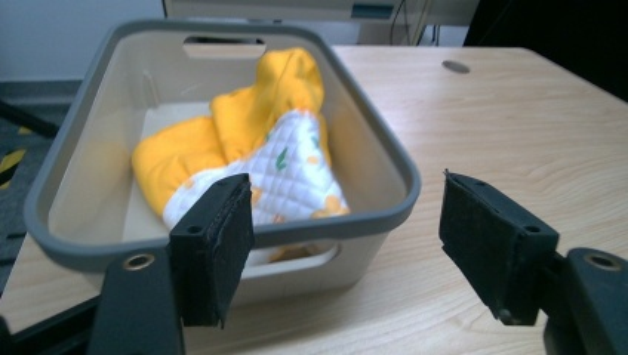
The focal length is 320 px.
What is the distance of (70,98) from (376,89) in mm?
1426

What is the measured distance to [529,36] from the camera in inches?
44.69

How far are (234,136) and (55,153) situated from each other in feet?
0.371

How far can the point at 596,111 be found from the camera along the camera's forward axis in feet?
1.626

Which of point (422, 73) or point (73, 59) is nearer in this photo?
point (422, 73)

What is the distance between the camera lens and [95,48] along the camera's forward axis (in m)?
1.268

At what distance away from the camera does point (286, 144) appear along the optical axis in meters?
0.206

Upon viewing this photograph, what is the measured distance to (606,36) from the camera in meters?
0.936

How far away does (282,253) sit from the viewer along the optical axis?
0.192m

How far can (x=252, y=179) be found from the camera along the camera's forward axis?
0.708 feet

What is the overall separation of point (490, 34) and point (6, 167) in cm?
179.9

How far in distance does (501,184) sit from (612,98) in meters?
0.399

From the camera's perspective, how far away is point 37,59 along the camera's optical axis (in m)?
1.238

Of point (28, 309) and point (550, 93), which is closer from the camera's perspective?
point (28, 309)

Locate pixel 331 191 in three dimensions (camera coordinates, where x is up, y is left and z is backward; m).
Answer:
(-0.008, -0.010, -0.186)

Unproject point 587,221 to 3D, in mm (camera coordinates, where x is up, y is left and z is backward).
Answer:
(-42, -267, -312)

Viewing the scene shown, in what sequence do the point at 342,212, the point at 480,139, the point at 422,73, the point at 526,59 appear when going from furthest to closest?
the point at 526,59 → the point at 422,73 → the point at 480,139 → the point at 342,212
